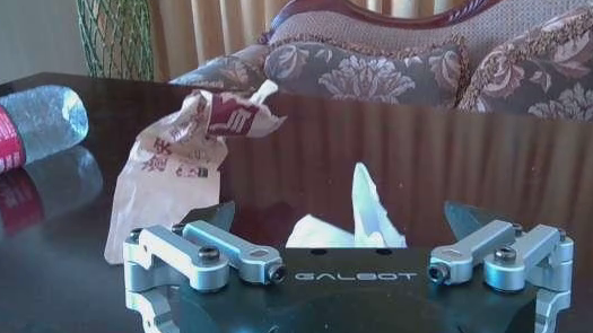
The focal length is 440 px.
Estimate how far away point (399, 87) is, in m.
1.438
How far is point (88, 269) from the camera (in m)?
0.267
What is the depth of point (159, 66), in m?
2.811
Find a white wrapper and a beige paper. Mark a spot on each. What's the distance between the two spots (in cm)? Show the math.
White wrapper: at (368, 215), depth ≈ 23.6 cm
Beige paper: at (179, 156), depth ≈ 33.0 cm
Difference in the image plane ≈ 13.3 cm
Depth difference = 33.0 - 23.6 = 9.4 cm
Total distance = √(difference in the image plane² + depth difference²) = √(13.3² + 9.4²) = 16.3 cm
